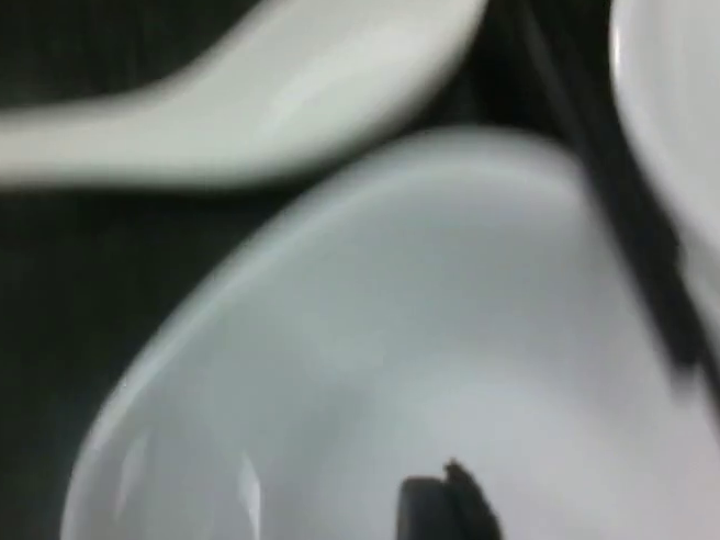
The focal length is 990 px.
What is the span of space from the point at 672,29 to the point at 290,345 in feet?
0.296

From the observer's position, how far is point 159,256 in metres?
0.211

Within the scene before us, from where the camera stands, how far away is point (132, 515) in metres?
0.186

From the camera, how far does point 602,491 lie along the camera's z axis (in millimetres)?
196

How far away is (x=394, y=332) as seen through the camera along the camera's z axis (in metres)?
0.198

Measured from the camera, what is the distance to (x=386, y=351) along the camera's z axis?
198mm

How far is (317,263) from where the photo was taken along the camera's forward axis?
0.624 ft

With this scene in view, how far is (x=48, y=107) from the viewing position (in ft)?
0.716

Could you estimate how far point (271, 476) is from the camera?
0.196 metres

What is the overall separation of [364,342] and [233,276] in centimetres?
2.9

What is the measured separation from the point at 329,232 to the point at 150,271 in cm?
4.6

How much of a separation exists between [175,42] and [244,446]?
0.296 feet

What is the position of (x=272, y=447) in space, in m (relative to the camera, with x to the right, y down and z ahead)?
(-0.017, 0.035, 0.196)

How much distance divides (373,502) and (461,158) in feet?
0.228

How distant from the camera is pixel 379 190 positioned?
0.186 m

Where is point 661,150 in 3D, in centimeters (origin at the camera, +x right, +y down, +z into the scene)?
(5.2, -2.1, 18.0)

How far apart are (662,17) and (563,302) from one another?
0.181ft

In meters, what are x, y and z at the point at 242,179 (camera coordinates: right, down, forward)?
(-0.025, -0.019, 0.210)
